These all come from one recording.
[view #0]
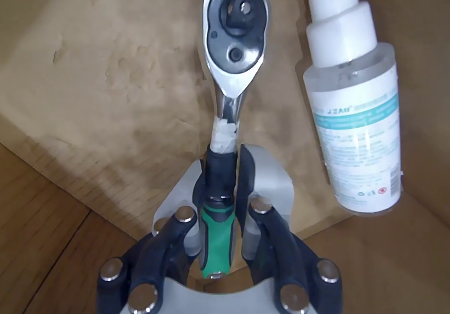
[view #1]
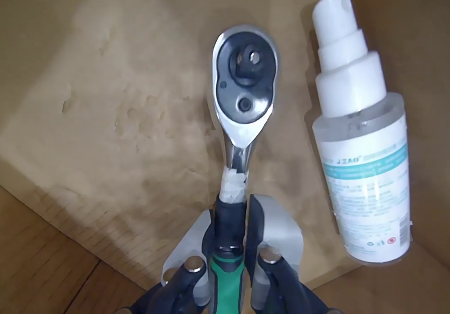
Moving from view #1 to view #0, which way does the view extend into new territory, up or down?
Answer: Down
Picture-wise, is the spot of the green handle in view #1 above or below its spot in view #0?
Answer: Below
